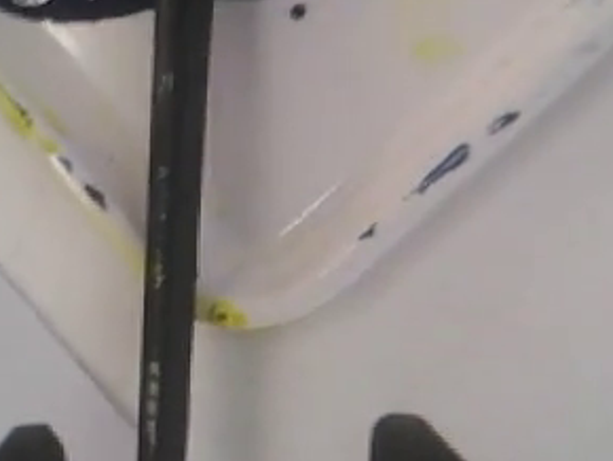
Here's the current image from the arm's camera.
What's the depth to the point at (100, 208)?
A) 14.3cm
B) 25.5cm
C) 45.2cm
B) 25.5cm
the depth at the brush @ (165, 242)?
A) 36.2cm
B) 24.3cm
B) 24.3cm
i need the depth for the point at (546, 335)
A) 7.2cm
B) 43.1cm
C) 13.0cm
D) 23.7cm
D) 23.7cm
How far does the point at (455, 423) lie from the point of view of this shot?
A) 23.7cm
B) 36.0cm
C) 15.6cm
A) 23.7cm
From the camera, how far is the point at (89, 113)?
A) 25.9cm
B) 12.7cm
A) 25.9cm
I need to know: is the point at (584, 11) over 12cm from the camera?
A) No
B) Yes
B) Yes
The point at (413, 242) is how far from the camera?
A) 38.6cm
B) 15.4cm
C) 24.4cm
C) 24.4cm
